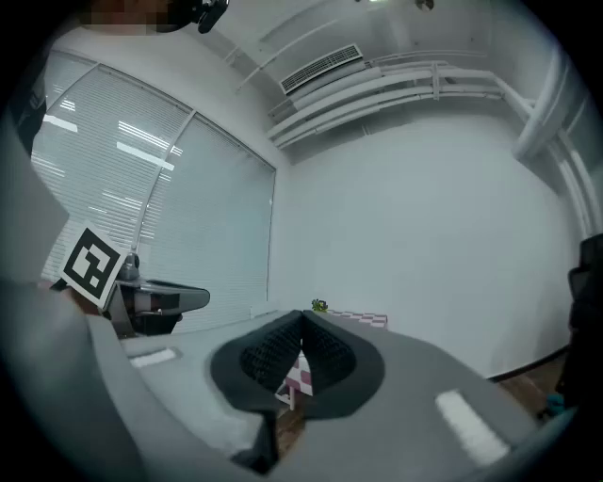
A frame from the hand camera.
Q1. Length of the straight line joining the point at (385, 127) and the point at (285, 112)? Measure in meters.
A1. 1.29

Q2. What's the distance to the point at (255, 221) from the camera position? Measure in meters.
A2. 1.31

Q3. Work out how far the point at (221, 218) is from the camera's viewpoint. Measure in meters.
A3. 1.03

Q4. Give me the depth of the point at (355, 185). Measure in meters.
A4. 1.31

Q5. Along the viewing direction, how far away is the point at (260, 218)? Measure in meters.
A5. 1.37

Q6. Determine the distance from the point at (255, 221) to the point at (355, 185). Measure in meters.
A6. 1.04

Q7. what depth is the point at (285, 112) at
Measure in meters.
A7. 1.52

